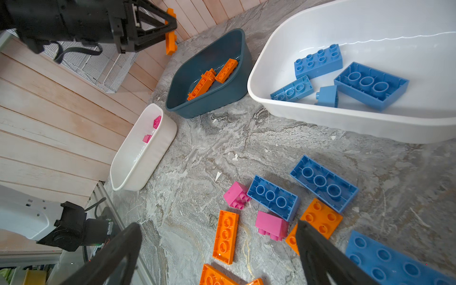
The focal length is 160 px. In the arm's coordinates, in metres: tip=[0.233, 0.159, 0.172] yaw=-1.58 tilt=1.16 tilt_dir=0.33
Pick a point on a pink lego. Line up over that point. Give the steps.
Pink lego: pixel (273, 226)
Going straight down, the gripper lands at: (288, 239)
Offset right in the image: about -0.009 m
Offset up in the image: about 0.013 m
Image right, in the arm's axes = (cos(yaw), sin(yaw)) = (cos(-1.58), sin(-1.58)) = (-0.009, -1.000)
Image up, in the arm's axes = (-sin(yaw), cos(yaw)) = (1.000, -0.009)
Move = offset right * image right + offset up * image up = -0.009 * (-0.009, -1.000) + 0.013 * (1.000, -0.009) = (0.013, 0.009) m
New position = tip + move = (0.233, 0.159) + (0.013, 0.009) = (0.246, 0.168) m
Distance to move = sqrt(0.013^2 + 0.009^2) = 0.016 m
Lined up before the move (within 0.02 m)? 0.016 < 0.02, so yes
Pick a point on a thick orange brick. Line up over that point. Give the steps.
Thick orange brick: pixel (227, 228)
Going straight down, the gripper lands at: (288, 239)
Offset right in the image: about -0.092 m
Offset up in the image: about 0.018 m
Image right, in the arm's axes = (cos(yaw), sin(yaw)) = (cos(-1.58), sin(-1.58)) = (-0.009, -1.000)
Image up, in the arm's axes = (-sin(yaw), cos(yaw)) = (1.000, -0.009)
Move = offset right * image right + offset up * image up = -0.092 * (-0.009, -1.000) + 0.018 * (1.000, -0.009) = (0.019, 0.092) m
New position = tip + move = (0.233, 0.159) + (0.019, 0.092) = (0.252, 0.251) m
Distance to move = sqrt(0.019^2 + 0.092^2) = 0.094 m
Lined up before the move (within 0.02 m)? 0.094 >= 0.02, so no
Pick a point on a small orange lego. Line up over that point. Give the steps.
Small orange lego: pixel (225, 72)
Going straight down, the gripper lands at: (288, 239)
Offset right in the image: about -0.071 m
Offset up in the image: about 0.356 m
Image right, in the arm's axes = (cos(yaw), sin(yaw)) = (cos(-1.58), sin(-1.58)) = (-0.009, -1.000)
Image up, in the arm's axes = (-sin(yaw), cos(yaw)) = (1.000, -0.009)
Move = offset right * image right + offset up * image up = -0.071 * (-0.009, -1.000) + 0.356 * (1.000, -0.009) = (0.357, 0.068) m
New position = tip + move = (0.233, 0.159) + (0.357, 0.068) = (0.590, 0.227) m
Distance to move = sqrt(0.357^2 + 0.068^2) = 0.363 m
Lined up before the move (within 0.02 m)? 0.363 >= 0.02, so no
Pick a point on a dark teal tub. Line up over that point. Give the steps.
Dark teal tub: pixel (228, 48)
Going straight down, the gripper lands at: (288, 239)
Offset right in the image: about -0.043 m
Offset up in the image: about 0.401 m
Image right, in the arm's axes = (cos(yaw), sin(yaw)) = (cos(-1.58), sin(-1.58)) = (-0.009, -1.000)
Image up, in the arm's axes = (-sin(yaw), cos(yaw)) = (1.000, -0.009)
Move = offset right * image right + offset up * image up = -0.043 * (-0.009, -1.000) + 0.401 * (1.000, -0.009) = (0.401, 0.039) m
New position = tip + move = (0.233, 0.159) + (0.401, 0.039) = (0.634, 0.198) m
Distance to move = sqrt(0.401^2 + 0.039^2) = 0.403 m
Lined up before the move (within 0.02 m)? 0.403 >= 0.02, so no
